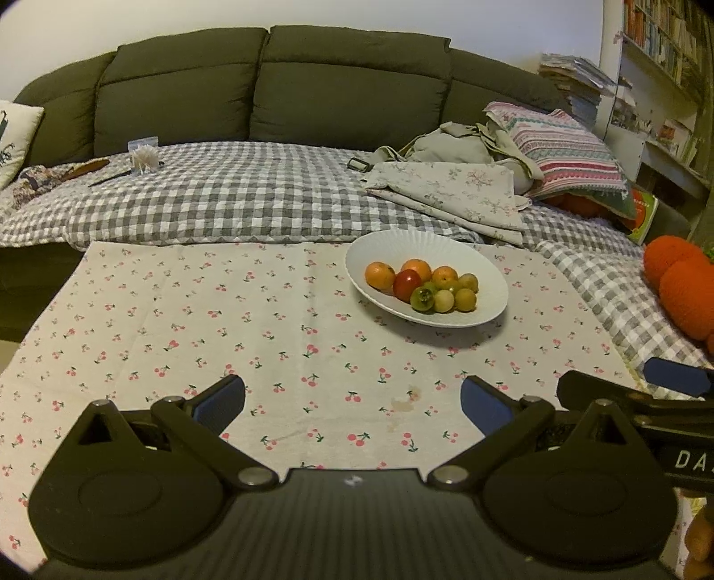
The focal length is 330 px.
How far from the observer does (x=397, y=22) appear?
0.910 metres

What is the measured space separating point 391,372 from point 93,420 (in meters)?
0.285

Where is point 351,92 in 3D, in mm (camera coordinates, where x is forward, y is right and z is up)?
(852, -2, 618)

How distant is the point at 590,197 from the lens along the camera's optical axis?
0.648m

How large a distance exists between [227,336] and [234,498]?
0.312 m

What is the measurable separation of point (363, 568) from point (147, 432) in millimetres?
74

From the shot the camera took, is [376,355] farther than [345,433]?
Yes

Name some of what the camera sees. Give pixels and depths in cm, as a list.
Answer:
- grey checked blanket (222, 200): 49.7 cm
- white ribbed plate (486, 307): 38.2 cm
- striped pillow (567, 151): 62.3 cm
- cherry-print cloth (222, 321): 36.0 cm
- dark green sofa (267, 98): 85.8 cm
- small box (143, 154): 56.5 cm

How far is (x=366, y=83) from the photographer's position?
84.7cm

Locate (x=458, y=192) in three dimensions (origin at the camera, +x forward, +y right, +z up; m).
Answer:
(0.639, 0.220, 0.223)

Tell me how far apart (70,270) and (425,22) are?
135.9cm

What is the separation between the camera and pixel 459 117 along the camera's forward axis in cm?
91.0

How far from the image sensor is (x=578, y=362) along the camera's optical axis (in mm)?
345

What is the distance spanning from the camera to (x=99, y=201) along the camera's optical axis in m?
0.458

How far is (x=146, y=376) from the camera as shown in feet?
0.926

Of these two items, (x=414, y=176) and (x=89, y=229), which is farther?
(x=414, y=176)

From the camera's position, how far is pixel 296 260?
1.544 ft
